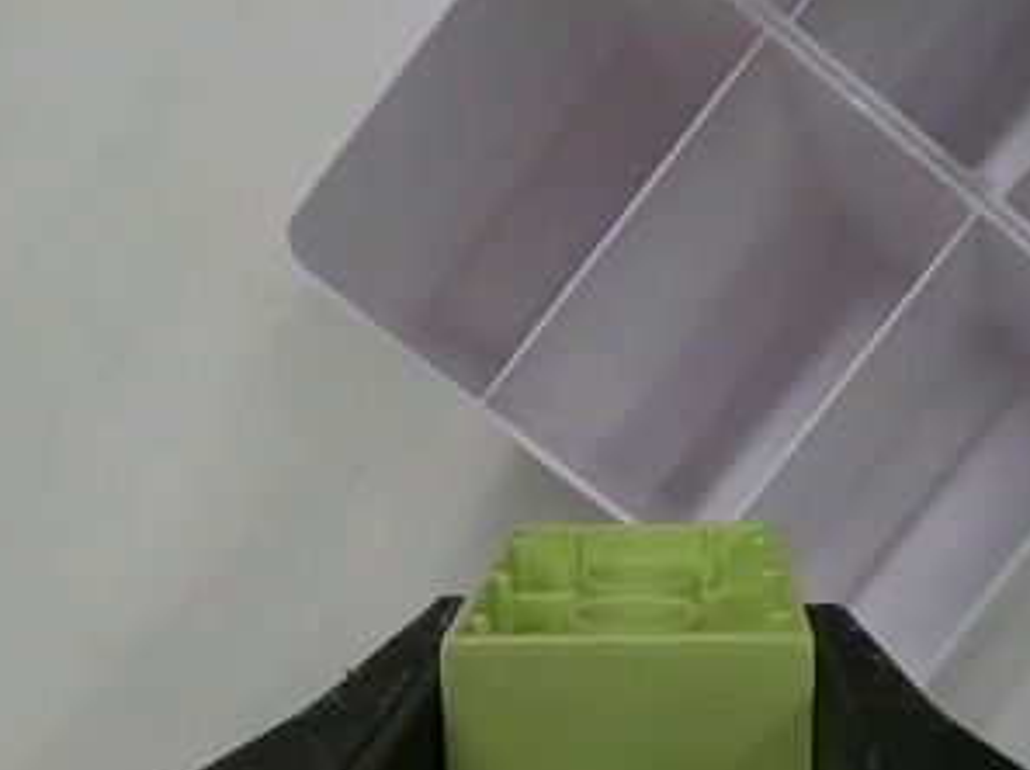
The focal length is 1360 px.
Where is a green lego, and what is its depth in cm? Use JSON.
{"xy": [629, 664], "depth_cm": 11.4}
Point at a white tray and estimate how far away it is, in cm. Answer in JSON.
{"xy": [785, 185], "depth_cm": 31.6}
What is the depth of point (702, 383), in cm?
35.6
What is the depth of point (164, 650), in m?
0.411
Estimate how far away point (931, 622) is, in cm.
35.0
